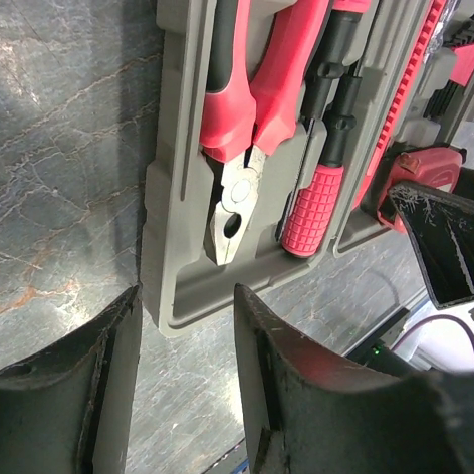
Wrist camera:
Query: whats the distance to the tool kit case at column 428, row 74 from the gripper fingers
Options: 0.196 m | 0.393 m
Result: 0.196 m
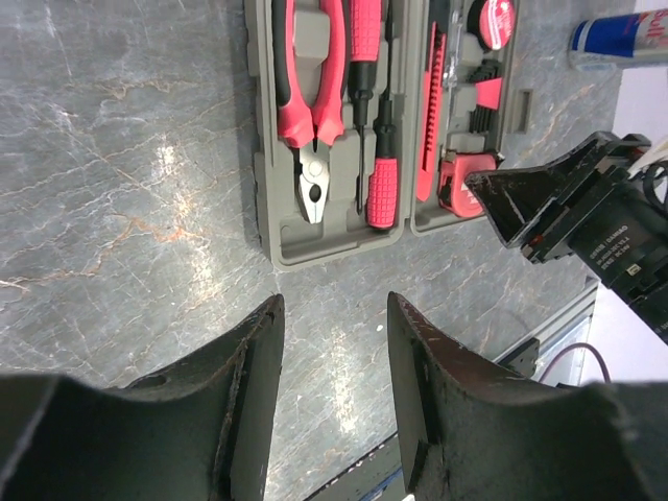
Query: whats the distance to the screwdriver at column 367, row 44 from the gripper fingers
Options: 0.194 m | 0.382 m | 0.098 m
Result: 0.194 m
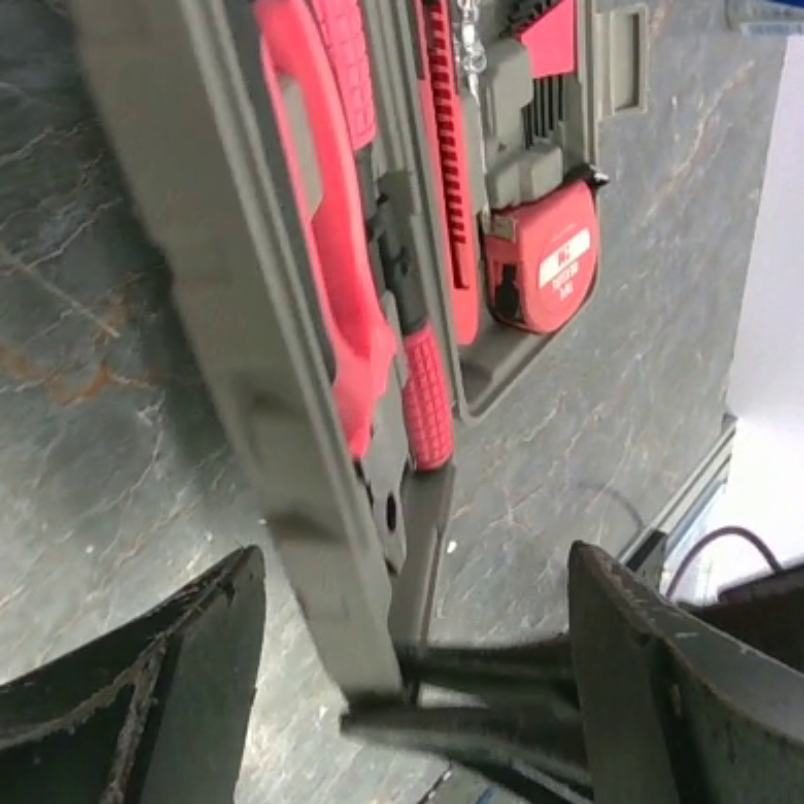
Query: whats the distance to the tool kit case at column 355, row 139 from the gripper fingers
Options: 0.099 m | 0.167 m | 0.282 m
Result: 0.099 m
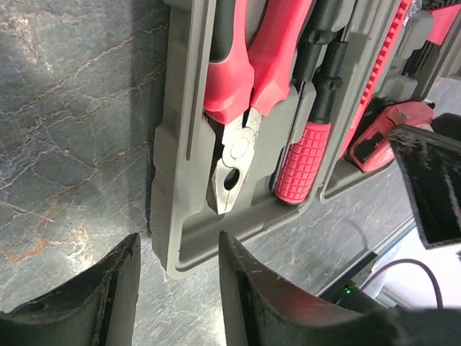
Query: whats the distance to the tool kit case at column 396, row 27 from the gripper fingers
Options: 0.085 m | 0.175 m
Result: 0.175 m
